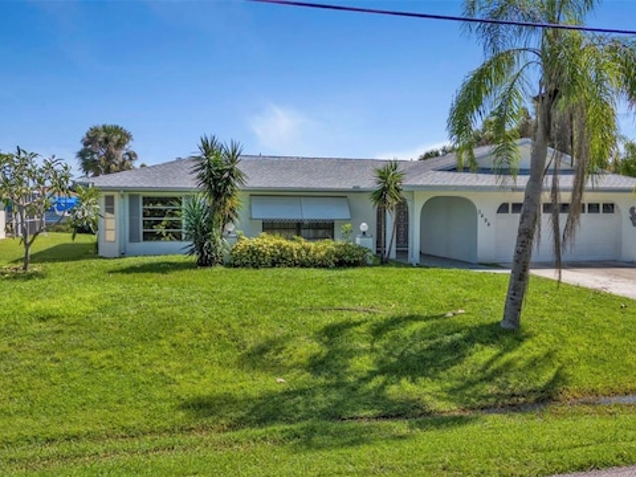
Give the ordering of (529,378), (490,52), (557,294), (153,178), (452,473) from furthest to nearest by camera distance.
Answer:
(153,178), (557,294), (490,52), (529,378), (452,473)

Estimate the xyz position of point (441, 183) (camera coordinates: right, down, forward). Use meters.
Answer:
(4.68, -2.07, 18.80)

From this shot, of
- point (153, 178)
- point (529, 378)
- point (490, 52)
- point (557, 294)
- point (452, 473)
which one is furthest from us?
point (153, 178)

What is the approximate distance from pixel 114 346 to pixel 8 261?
12.6m

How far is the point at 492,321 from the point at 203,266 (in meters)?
8.94

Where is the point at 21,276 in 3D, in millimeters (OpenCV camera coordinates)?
(-8050, 1033, 14513)

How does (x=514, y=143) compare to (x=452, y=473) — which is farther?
(x=514, y=143)

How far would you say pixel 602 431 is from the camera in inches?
228

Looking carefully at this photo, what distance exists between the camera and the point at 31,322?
1008 cm

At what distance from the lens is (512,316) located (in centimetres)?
1015

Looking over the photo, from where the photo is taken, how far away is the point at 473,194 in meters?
19.7

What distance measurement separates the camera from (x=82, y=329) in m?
9.78

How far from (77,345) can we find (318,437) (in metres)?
5.21

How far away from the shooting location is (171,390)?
774 cm

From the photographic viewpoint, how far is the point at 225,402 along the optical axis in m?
7.35

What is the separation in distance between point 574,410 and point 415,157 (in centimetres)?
4593

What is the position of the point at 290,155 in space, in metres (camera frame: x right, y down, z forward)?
(-1.35, -4.20, 25.91)

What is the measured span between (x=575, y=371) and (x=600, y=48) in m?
5.82

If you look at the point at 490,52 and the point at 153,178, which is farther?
the point at 153,178

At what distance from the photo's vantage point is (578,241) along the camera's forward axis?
2100cm

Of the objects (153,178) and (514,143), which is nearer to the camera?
(514,143)

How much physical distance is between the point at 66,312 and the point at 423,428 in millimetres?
7673

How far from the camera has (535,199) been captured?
9727mm
